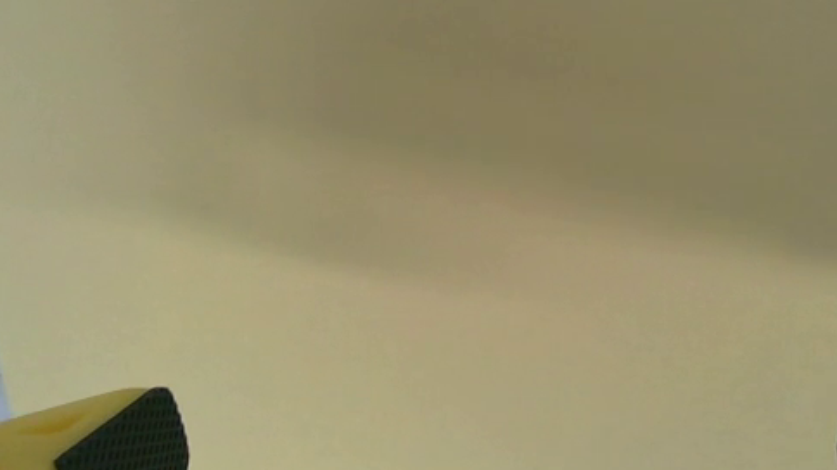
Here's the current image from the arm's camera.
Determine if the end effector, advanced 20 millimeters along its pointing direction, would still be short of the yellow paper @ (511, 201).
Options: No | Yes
Yes
